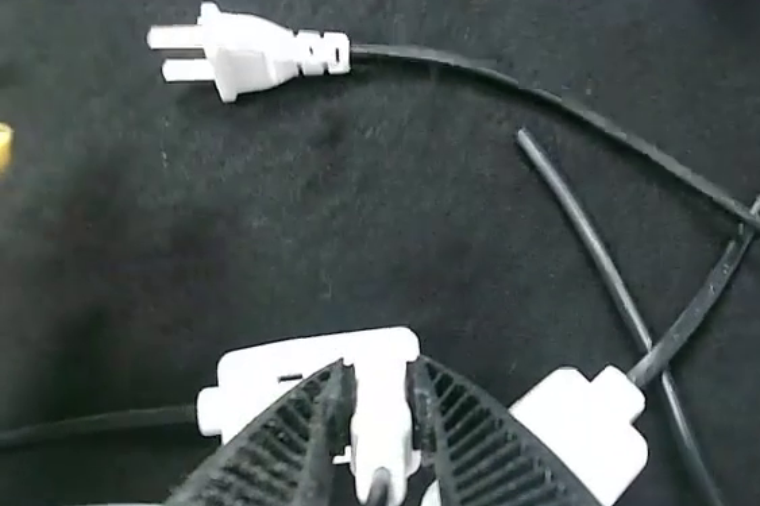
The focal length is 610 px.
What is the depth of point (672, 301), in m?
0.161
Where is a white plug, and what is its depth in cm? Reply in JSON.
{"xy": [253, 54], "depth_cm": 16.5}
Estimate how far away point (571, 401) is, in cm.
14.2
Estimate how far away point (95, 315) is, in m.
0.172
